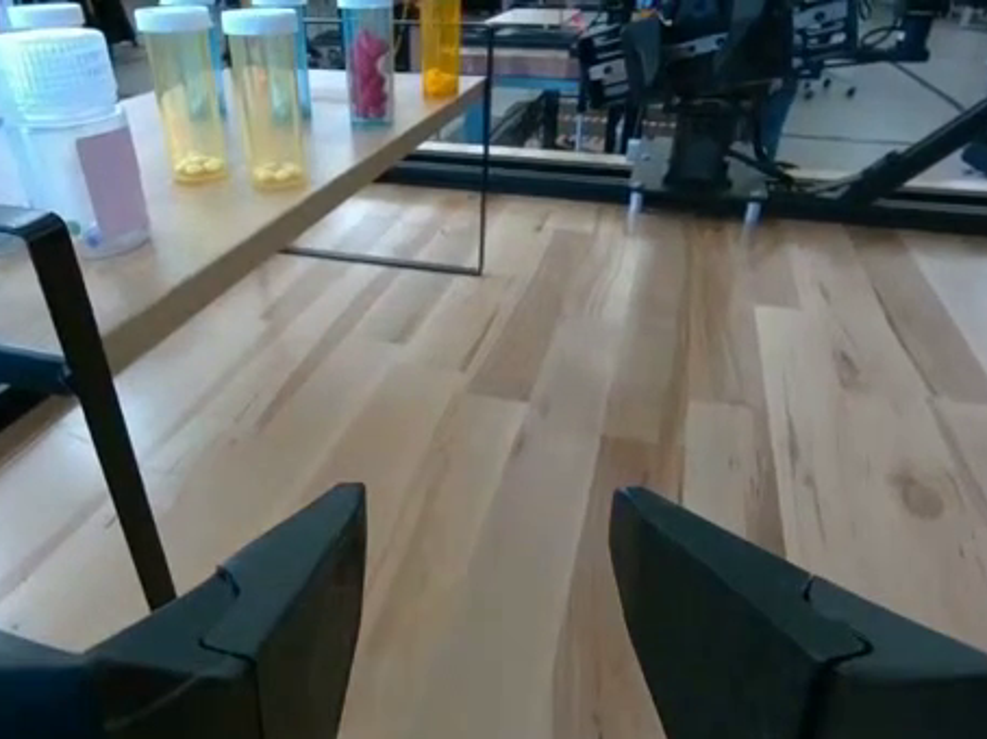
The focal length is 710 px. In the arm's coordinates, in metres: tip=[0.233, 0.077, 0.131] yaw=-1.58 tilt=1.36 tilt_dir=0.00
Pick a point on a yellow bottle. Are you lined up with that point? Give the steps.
Yellow bottle: pixel (255, 74)
Going straight down, the gripper lands: below the image
Error right in the image ≈ -0.076 m
Error up in the image ≈ 0.194 m
Image right, in the arm's axes = (cos(yaw), sin(yaw)) = (cos(-1.58), sin(-1.58)) = (-0.009, -1.000)
Image up, in the arm's axes = (-sin(yaw), cos(yaw)) = (1.000, -0.009)
Move = error right × image right + error up × image up = -0.076 × (-0.009, -1.000) + 0.194 × (1.000, -0.009) = (0.195, 0.074) m
New position = tip + move = (0.233, 0.077) + (0.195, 0.074) = (0.428, 0.151) m
Length of the move = √(0.195² + 0.074²) = 0.209 m
Lined up (within 0.02 m)? 0.209 ≥ 0.02, so no
